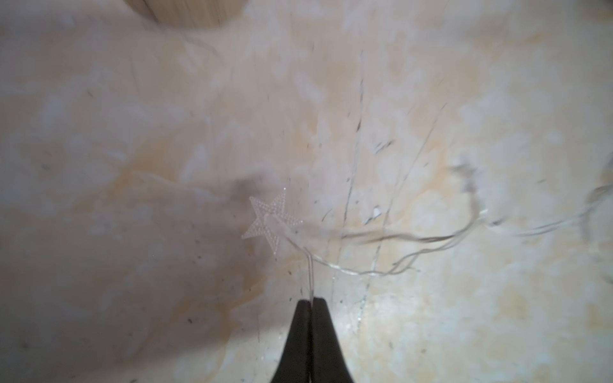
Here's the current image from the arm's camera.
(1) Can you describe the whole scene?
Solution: A dark, pointed gripper reaches in from the bottom edge over a cream and tan marbled surface. Near its tip is a clear star, with thin silvery wires trailing off to the right. The image is blurry in places, and a shadow falls across the left side.
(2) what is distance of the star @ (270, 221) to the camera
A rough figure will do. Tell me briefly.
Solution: Depth: 0.14 m.
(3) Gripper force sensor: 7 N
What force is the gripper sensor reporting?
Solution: The gripper force sensor reports 7 N.
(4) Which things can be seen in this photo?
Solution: The photo shows a clear star, thin silvery wires, a dark pointed gripper, a marbled surface, and part of a round light-brown object at the top edge.
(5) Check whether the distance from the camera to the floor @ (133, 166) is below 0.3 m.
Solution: yes
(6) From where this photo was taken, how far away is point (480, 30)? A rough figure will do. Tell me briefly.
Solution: About 0.18 m from the camera.
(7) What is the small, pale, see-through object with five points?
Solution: It is a clear star-shaped ornament.
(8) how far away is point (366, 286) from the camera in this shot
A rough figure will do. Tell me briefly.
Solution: Roughly 0.14 m.
